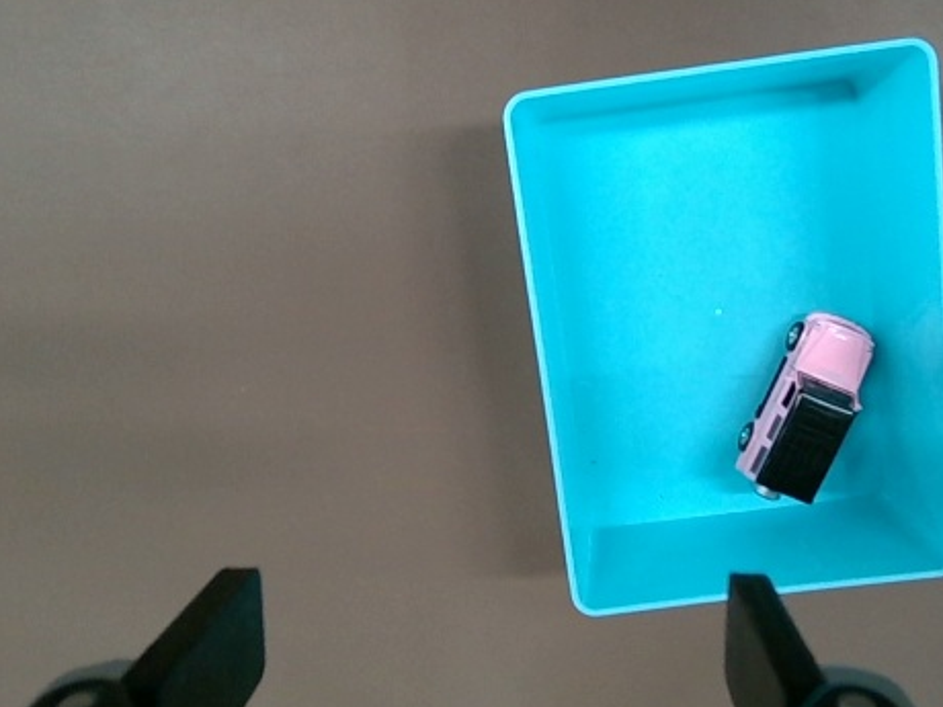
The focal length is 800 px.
side-to-side offset of the pink jeep toy from fingertips
(in millimetres) A rough figure will do. Positive means right. +176
side-to-side offset of the turquoise bin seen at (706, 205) from fingertips
(in millimetres) A rough figure will do. Count right as positive. +120
Suppose you drive the end effector forward by 600 mm. Would you still come up short of the pink jeep toy? Answer yes or no. no
What forward advance puts the fingertips level with the turquoise bin? (in millimetres) A rough figure will do. 398
